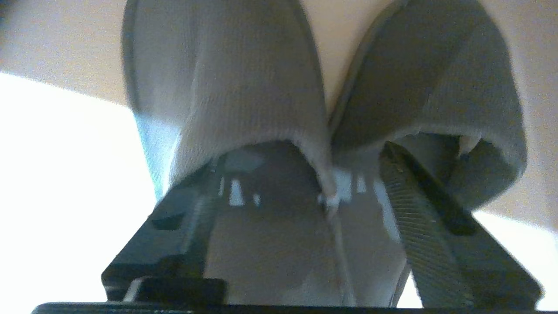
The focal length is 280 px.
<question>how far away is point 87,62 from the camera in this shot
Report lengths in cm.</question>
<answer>Its depth is about 16.6 centimetres.</answer>
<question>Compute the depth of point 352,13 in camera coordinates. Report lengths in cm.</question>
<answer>Somewhere near 18.9 centimetres.</answer>
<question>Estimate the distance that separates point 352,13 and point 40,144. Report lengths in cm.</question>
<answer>~21.2 centimetres</answer>
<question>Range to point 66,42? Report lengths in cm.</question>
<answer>16.2 centimetres or so.</answer>
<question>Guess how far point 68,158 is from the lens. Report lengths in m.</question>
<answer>That's 0.172 metres.</answer>
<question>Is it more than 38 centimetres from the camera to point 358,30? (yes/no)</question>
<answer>no</answer>
